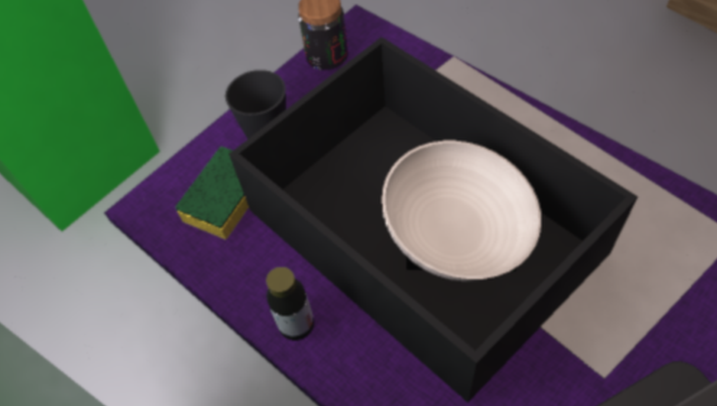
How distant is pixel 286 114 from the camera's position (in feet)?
2.72

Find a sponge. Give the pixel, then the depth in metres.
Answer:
(214,197), 0.875 metres

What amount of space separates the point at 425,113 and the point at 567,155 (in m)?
0.22

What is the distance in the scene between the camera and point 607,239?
0.74 meters

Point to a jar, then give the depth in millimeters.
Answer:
[323,29], 969 millimeters

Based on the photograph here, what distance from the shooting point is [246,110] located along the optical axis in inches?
37.68

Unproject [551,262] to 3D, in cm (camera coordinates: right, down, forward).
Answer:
(23.4, 7.2, 81.5)

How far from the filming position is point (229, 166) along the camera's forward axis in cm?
90.2

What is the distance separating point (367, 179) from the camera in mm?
908

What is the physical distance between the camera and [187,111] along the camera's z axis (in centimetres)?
220.4

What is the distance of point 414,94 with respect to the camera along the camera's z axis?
0.91 m

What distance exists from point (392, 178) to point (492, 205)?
131 mm

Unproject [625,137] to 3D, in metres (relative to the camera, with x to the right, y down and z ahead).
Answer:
(0.778, -0.187, 2.005)

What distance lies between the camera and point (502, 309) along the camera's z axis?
2.572 ft

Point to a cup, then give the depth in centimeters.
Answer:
[256, 98], 95.7 centimeters
